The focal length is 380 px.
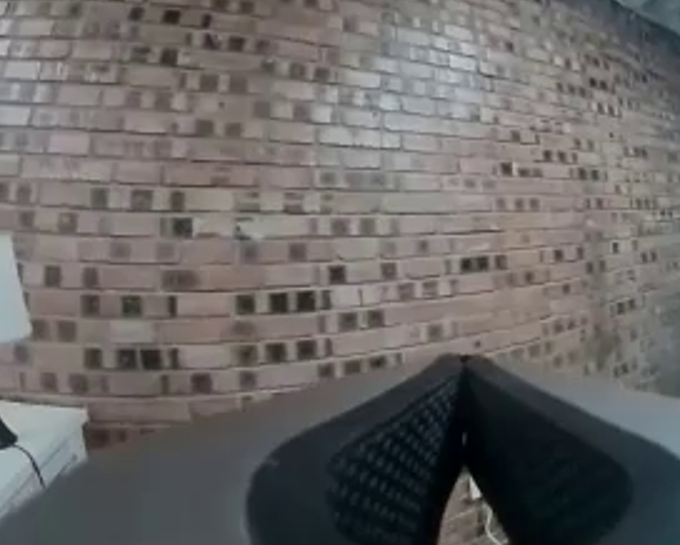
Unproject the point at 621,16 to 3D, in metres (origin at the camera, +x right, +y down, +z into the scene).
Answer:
(1.409, -1.296, 1.272)

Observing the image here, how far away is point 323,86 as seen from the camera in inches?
38.20

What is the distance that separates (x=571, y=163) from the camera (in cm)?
117.1

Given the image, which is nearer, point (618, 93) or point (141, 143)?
point (141, 143)

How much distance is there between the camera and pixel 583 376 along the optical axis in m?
1.19

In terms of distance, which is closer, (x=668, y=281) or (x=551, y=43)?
(x=551, y=43)

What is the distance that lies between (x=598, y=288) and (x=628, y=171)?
1.857ft

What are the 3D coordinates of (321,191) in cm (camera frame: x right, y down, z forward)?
(-5.3, -20.7, 98.4)

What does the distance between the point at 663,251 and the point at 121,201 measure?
2.00m

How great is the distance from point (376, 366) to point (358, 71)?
0.82m

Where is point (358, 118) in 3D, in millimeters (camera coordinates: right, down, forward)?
(38, -420, 995)

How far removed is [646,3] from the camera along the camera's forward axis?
1247 millimetres

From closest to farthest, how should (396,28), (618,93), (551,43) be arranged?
(396,28)
(551,43)
(618,93)

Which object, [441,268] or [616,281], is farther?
[616,281]

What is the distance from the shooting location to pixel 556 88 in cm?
115.7

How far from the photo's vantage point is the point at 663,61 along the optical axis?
1.35 meters

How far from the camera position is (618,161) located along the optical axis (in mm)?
1238

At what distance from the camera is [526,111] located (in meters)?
1.12

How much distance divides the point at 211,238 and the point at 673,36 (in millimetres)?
2714

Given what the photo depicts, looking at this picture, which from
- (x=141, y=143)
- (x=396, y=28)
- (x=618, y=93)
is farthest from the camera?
(x=618, y=93)

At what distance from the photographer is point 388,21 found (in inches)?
39.52

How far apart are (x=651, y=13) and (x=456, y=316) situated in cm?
210.6

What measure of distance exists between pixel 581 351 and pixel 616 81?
4.033 ft
